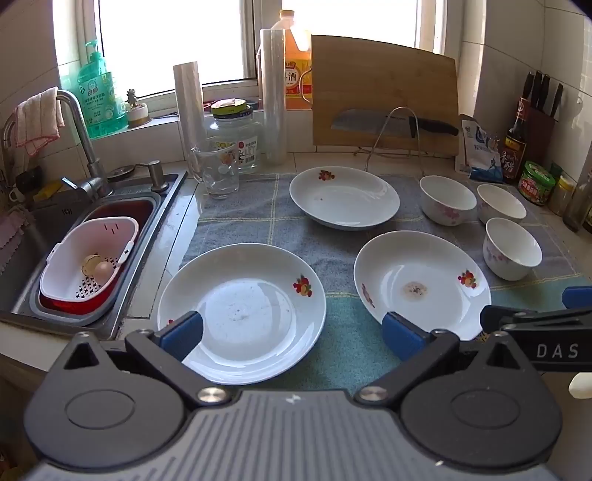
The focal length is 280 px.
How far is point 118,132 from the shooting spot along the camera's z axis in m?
0.565

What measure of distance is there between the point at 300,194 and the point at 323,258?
0.139 m

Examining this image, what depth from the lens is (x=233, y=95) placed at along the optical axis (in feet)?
2.089

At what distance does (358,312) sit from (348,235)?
135mm

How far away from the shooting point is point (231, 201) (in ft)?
1.560

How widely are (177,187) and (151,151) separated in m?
0.196

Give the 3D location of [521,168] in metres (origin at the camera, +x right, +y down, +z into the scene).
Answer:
(0.621, -0.217, 0.531)

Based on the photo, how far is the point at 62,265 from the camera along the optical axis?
396 mm

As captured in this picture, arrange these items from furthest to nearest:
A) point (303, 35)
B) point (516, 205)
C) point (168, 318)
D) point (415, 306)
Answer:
1. point (303, 35)
2. point (516, 205)
3. point (415, 306)
4. point (168, 318)

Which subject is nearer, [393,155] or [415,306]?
[415,306]

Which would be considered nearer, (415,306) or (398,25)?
(415,306)

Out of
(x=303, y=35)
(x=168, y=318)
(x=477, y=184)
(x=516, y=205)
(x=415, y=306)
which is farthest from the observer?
(x=477, y=184)

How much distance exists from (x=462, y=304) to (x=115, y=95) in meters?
0.853

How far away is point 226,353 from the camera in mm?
261

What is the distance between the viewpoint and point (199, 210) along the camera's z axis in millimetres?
464

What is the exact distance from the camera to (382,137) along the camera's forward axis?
20.80 inches

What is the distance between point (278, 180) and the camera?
530 mm

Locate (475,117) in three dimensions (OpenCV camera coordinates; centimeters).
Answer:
(49.9, -35.9, 56.7)

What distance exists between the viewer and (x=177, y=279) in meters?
0.303

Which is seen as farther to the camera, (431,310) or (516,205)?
(516,205)

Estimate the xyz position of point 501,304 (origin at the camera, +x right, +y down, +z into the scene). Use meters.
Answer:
(0.290, 0.078, 0.297)

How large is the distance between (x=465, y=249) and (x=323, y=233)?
0.235 meters

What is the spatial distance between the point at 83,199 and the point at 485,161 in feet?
3.128
